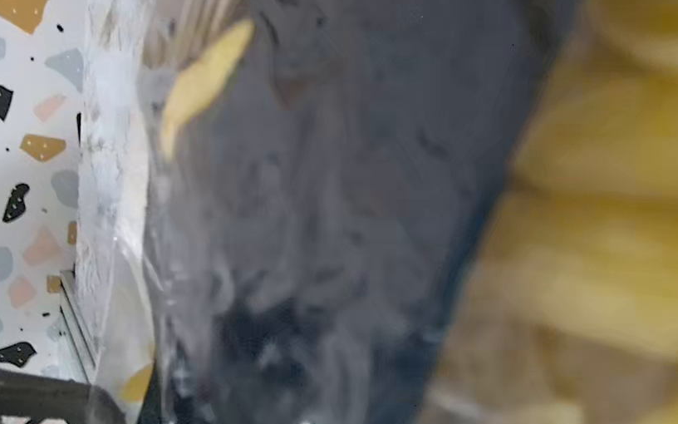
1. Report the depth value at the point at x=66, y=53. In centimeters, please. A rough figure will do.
60
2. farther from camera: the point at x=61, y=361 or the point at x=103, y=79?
point at x=61, y=361
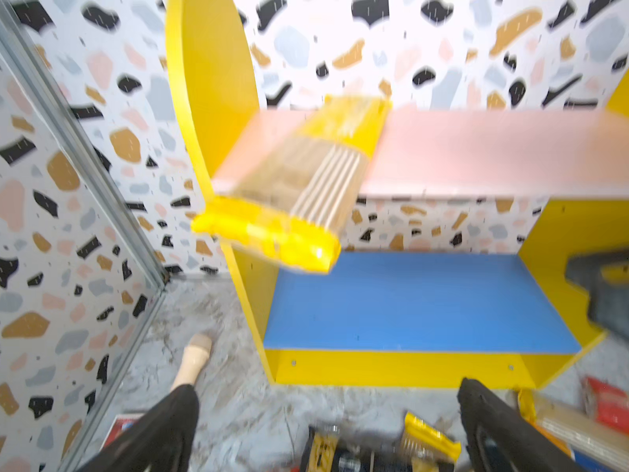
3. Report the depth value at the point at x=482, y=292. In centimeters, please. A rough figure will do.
46
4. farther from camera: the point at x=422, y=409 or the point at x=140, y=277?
point at x=140, y=277
